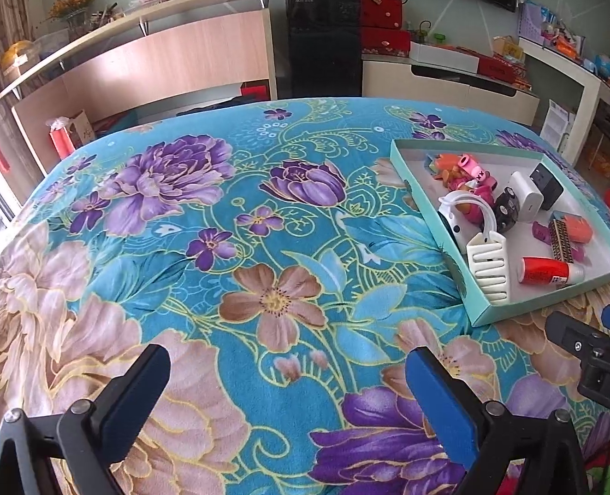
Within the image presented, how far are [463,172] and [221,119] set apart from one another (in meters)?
0.369

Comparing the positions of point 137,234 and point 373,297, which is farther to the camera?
point 137,234

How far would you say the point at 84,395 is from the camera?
143 millimetres

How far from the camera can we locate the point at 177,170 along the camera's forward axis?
0.331 meters

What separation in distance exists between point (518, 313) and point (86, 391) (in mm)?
343

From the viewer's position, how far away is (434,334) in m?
0.179

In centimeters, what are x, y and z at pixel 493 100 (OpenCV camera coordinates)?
(114.6, -90.0, 125.8)

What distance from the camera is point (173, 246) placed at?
0.788 feet

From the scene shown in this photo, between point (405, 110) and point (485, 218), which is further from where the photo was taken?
point (405, 110)

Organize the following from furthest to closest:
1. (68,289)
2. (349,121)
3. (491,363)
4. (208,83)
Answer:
(208,83) > (349,121) > (68,289) > (491,363)

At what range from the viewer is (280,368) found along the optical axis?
0.548ft

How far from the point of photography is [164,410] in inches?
5.69

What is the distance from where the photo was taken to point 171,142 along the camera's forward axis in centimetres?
38.5

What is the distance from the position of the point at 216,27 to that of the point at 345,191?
1.340m

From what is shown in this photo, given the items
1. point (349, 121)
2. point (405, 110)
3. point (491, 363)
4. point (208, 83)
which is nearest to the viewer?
point (491, 363)

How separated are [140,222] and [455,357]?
316mm

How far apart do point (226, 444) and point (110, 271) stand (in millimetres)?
189

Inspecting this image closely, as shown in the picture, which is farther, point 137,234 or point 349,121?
point 349,121

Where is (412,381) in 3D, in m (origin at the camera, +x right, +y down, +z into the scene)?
(0.045, 0.054, 0.101)

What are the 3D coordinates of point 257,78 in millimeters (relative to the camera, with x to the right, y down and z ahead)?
(-235, -897, 1285)

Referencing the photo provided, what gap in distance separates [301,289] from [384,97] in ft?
4.614

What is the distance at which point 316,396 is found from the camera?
6.08 inches

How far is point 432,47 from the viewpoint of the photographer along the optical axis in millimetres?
1108
